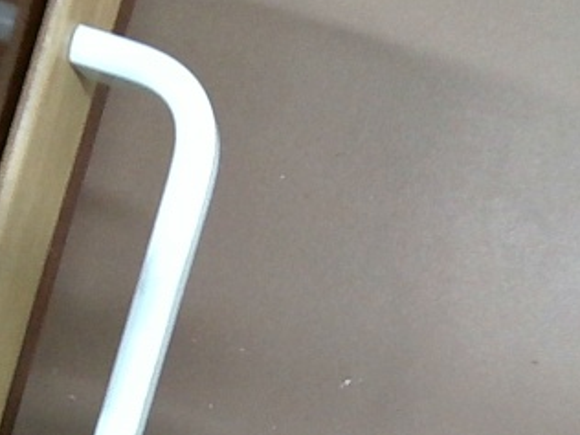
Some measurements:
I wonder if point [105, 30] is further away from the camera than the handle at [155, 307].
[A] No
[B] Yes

[B] Yes

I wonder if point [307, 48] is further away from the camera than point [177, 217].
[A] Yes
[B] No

[A] Yes

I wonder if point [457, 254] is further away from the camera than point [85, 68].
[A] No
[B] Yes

[B] Yes

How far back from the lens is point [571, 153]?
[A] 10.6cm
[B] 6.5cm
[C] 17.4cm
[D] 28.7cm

[D] 28.7cm

